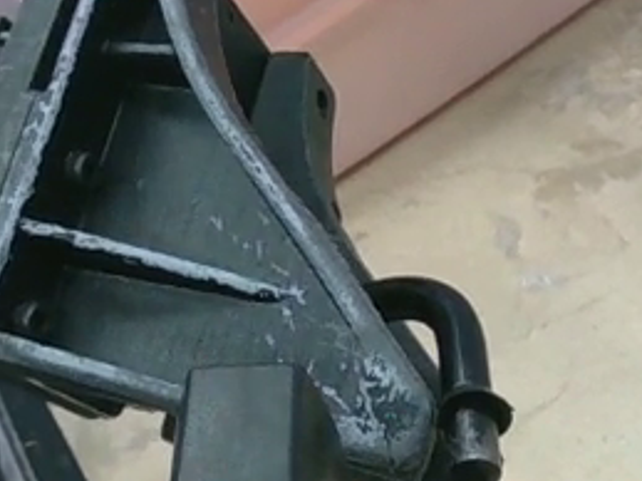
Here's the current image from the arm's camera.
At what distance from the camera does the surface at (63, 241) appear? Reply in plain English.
That's 19.2 cm.
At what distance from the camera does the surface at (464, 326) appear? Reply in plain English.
That's 18.6 cm.
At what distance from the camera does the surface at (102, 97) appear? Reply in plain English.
That's 20.6 cm.
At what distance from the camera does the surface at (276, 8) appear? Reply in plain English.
That's 57.9 cm.
